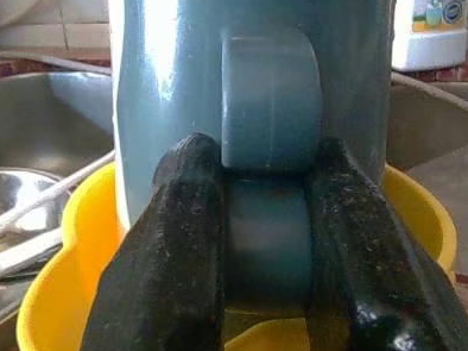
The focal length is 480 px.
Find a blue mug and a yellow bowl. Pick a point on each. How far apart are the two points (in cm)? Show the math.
Blue mug: pixel (254, 102), depth ≈ 8.0 cm
Yellow bowl: pixel (415, 211), depth ≈ 14.7 cm
Gap across the image ≈ 6.2 cm
Depth gap = 14.7 - 8.0 = 6.7 cm
Straight-line distance = √(gap across the image² + depth gap²) = √(6.2² + 6.7²) = 9.1 cm
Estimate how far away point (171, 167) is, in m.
0.09
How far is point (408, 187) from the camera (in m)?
0.15
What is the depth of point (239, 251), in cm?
7.8
